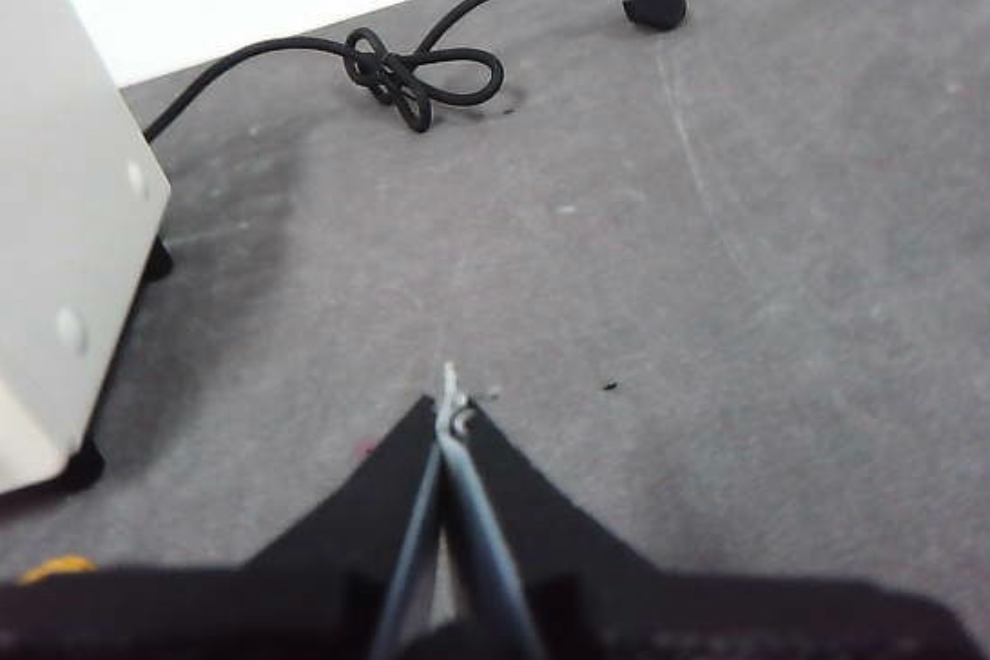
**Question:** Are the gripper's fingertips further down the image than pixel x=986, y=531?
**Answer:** no

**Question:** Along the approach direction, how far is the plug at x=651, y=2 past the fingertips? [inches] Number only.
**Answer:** 16.5

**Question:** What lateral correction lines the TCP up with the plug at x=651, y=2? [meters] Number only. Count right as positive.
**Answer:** 0.128

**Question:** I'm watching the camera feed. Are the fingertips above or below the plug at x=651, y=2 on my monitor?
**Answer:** below

